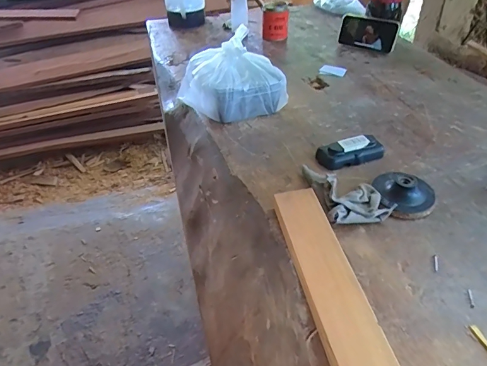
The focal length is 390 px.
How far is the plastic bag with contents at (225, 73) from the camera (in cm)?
71.7
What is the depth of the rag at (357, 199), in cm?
55.8
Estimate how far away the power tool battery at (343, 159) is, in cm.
62.8
